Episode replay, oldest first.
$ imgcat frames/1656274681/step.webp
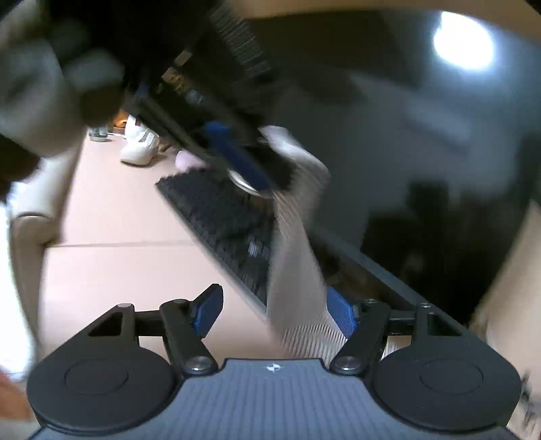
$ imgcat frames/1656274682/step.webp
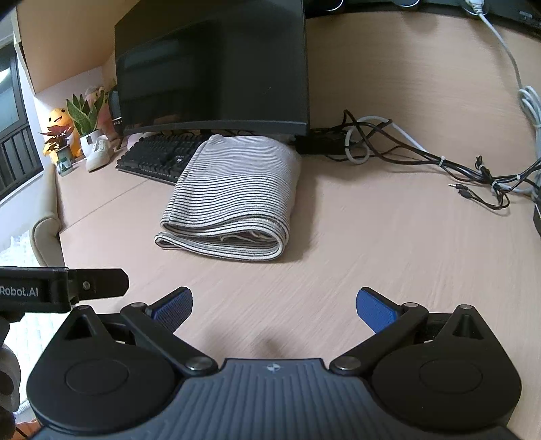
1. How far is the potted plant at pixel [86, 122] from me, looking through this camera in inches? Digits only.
32.8
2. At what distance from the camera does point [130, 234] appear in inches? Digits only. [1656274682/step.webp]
13.6
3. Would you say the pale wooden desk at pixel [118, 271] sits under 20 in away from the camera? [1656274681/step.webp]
yes
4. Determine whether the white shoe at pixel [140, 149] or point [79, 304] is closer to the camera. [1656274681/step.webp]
point [79, 304]
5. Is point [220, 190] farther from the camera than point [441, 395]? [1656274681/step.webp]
yes
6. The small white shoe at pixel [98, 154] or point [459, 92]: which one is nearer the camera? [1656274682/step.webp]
point [459, 92]
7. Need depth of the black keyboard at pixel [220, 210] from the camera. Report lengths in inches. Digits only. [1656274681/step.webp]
14.8
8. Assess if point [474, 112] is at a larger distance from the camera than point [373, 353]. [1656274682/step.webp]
yes
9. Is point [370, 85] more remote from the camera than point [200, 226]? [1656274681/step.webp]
no
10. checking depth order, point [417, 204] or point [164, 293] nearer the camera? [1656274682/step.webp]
point [164, 293]
